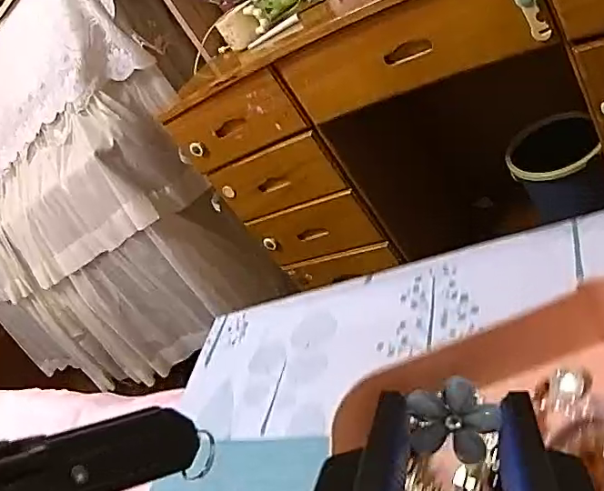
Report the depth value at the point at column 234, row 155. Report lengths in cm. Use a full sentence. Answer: From the viewpoint of this photo, the point at column 234, row 155 is 118.5cm away.
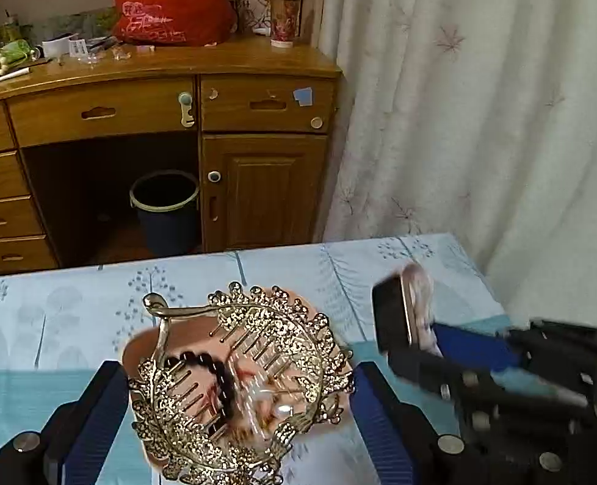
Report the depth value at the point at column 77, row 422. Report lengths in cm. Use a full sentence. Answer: From the viewpoint of this photo, the point at column 77, row 422 is 7.2cm away.
